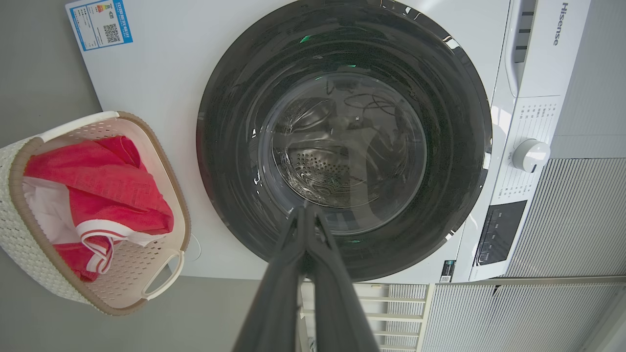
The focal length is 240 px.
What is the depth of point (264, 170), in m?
0.436
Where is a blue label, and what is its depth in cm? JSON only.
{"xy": [100, 23], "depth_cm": 35.1}
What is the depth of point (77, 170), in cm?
28.5
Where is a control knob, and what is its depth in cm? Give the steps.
Location: (530, 155)
Edge pixels: (525, 171), (536, 139)
Size in the image = √((536 − 525)² + (171 − 139)²) = 34 px
True size ≈ 5.2 cm
Depth = focal length × true size ÷ size in the image = 240 × 5.2 ÷ 34 = 36.7 cm
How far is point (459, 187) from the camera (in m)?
0.356
